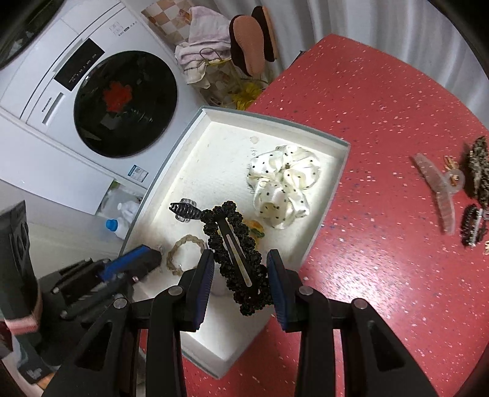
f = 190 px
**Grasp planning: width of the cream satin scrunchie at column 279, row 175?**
Looks like 5.9 cm.

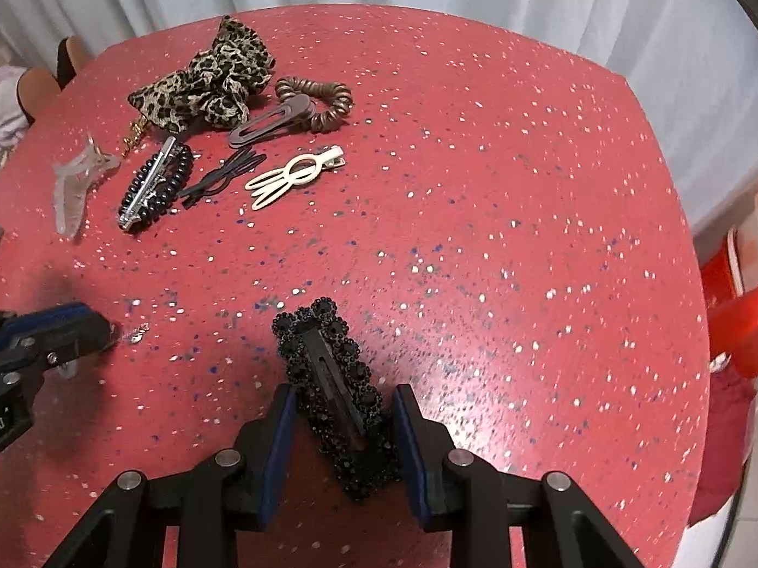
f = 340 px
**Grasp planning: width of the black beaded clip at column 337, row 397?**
Looks like 2.7 cm.

